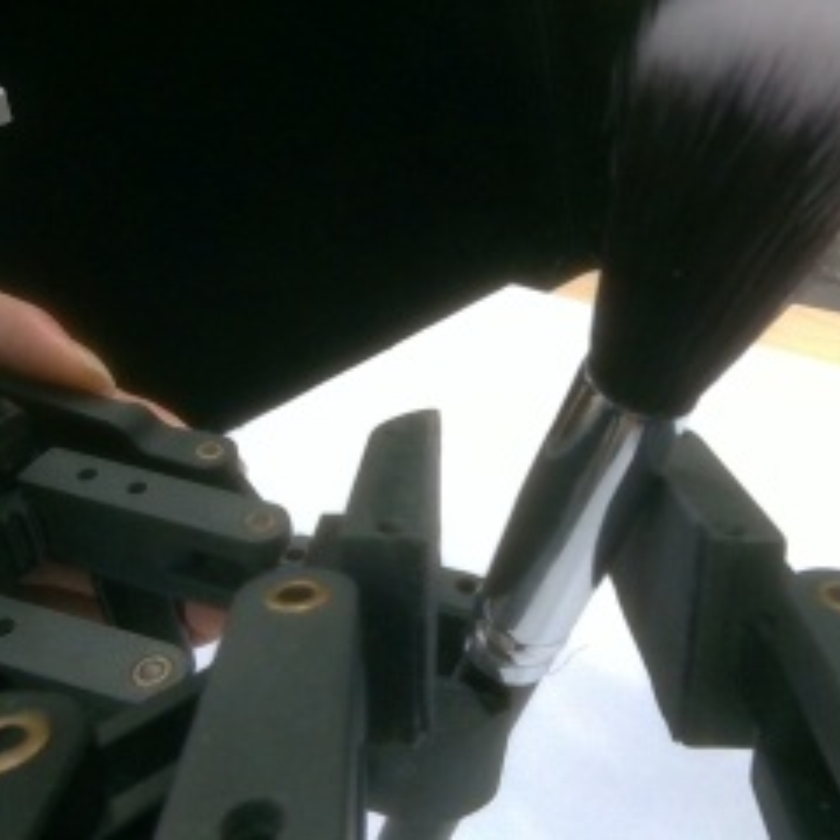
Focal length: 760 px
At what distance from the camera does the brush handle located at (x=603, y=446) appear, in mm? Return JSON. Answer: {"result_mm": 76}
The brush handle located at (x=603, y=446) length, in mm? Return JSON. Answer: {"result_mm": 32}
